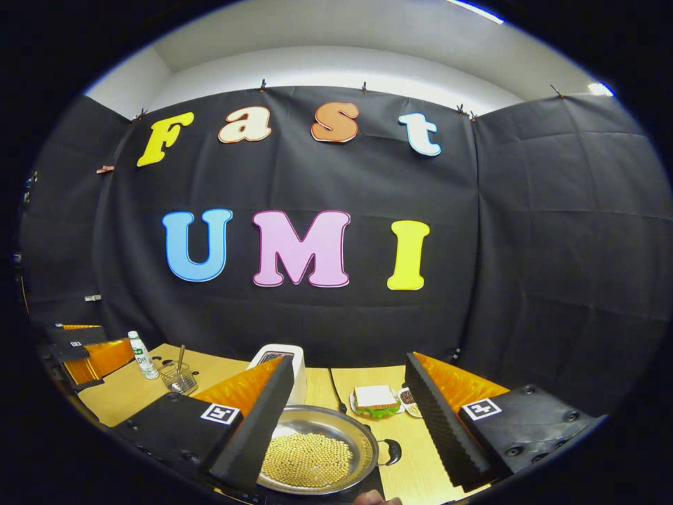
The distance between the lens and point <513, 153> is twenty-nine inches.
Relative to the camera, point <381, 194> sits at a depth of thirty-five inches.
The depth of point <440, 296> is thirty-six inches.
